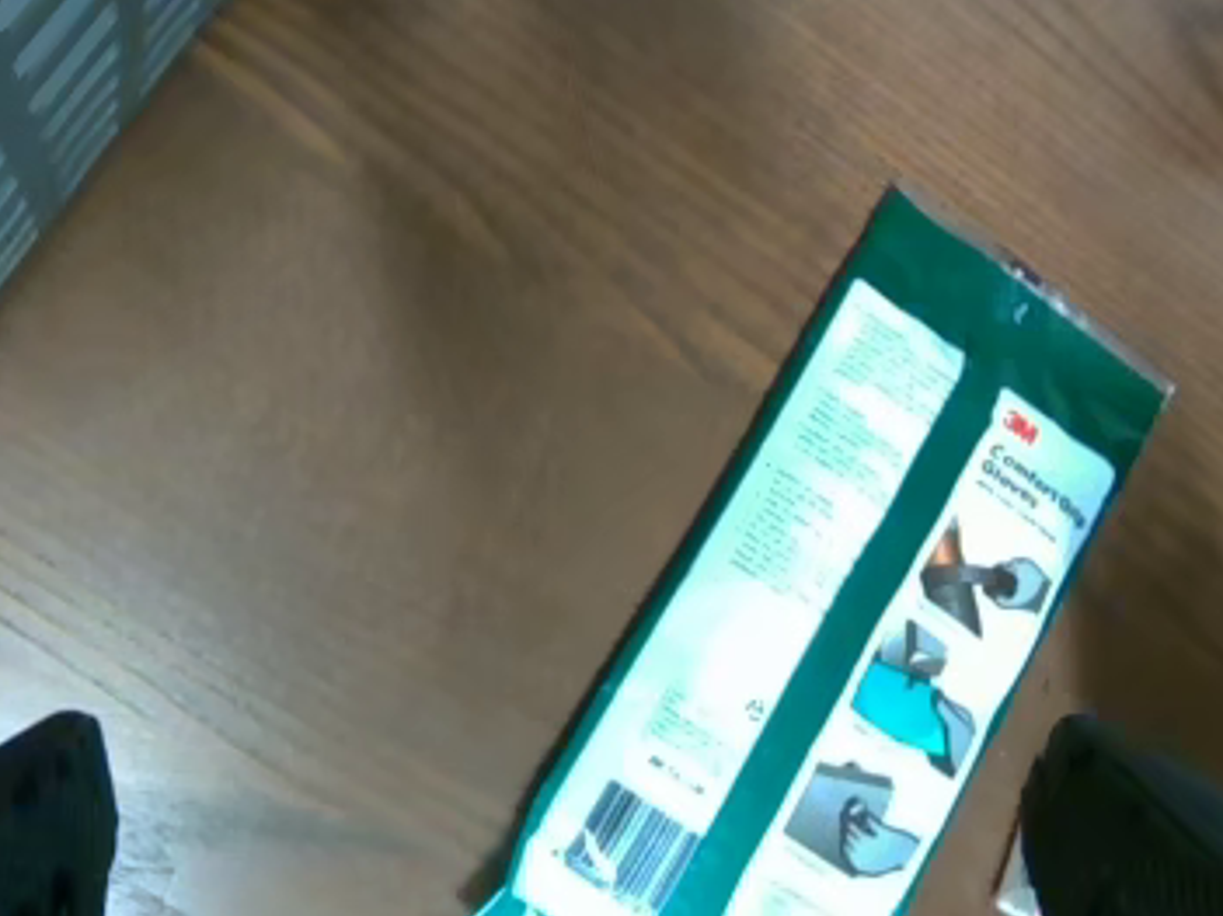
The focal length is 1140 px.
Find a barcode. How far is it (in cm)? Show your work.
Location: (632, 844)
Edge pixels: (587, 821), (674, 879)
Size in pixels = sqrt((674 - 587)^2 + (879 - 821)^2) = 105 px
Physical size ≈ 3.4 cm
Depth = focal length * physical size / size in pixels = 1140 * 3.4 / 105 = 36.9 cm
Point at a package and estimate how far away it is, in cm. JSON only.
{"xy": [750, 792], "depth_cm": 37.3}
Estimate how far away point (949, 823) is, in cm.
40.0
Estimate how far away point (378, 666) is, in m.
0.359
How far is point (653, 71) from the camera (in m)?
0.408
